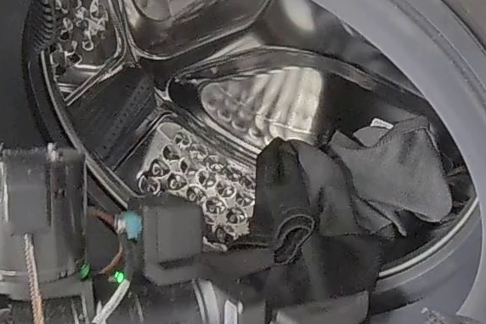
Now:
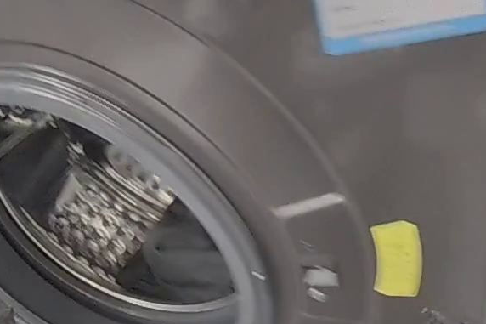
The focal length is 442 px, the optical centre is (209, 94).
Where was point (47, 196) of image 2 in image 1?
[132, 152]
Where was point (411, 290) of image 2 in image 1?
out of view
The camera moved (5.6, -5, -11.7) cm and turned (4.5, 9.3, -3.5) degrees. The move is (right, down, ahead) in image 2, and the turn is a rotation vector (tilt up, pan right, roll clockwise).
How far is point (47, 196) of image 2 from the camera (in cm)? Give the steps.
In image 1: (132, 152)
Lens distortion: too large to triangulate
Depth by eye: about 62.3 cm
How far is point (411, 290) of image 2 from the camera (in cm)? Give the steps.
In image 1: out of view, so can't triangulate
Depth by eye: about 22.4 cm
